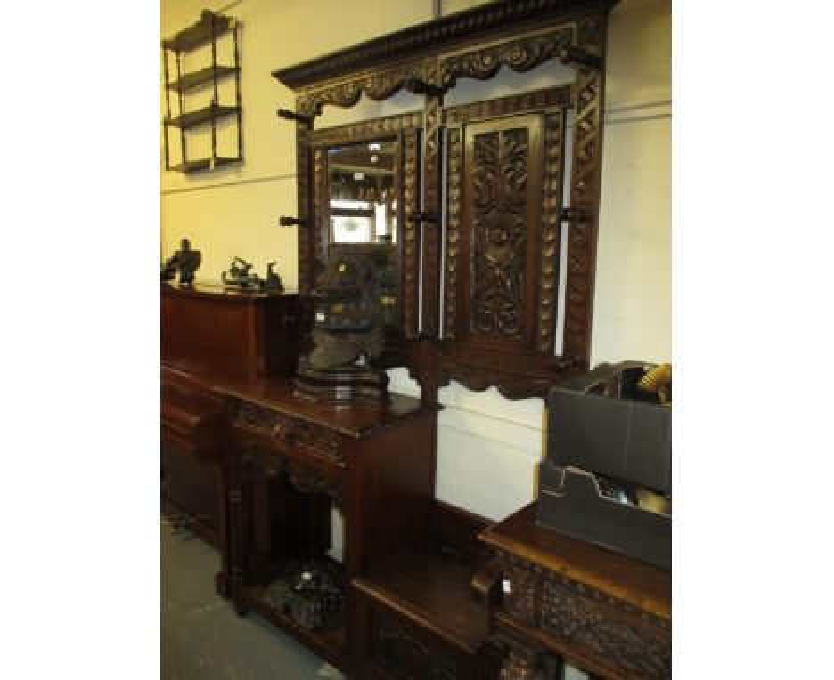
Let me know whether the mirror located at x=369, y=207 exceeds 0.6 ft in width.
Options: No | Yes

Yes

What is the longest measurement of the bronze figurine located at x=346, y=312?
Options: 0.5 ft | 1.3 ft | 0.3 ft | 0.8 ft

1.3 ft

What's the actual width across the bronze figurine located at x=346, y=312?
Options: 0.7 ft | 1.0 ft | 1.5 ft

0.7 ft

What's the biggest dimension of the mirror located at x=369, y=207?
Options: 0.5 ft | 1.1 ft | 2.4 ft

2.4 ft

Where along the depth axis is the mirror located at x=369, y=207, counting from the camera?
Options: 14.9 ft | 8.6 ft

8.6 ft

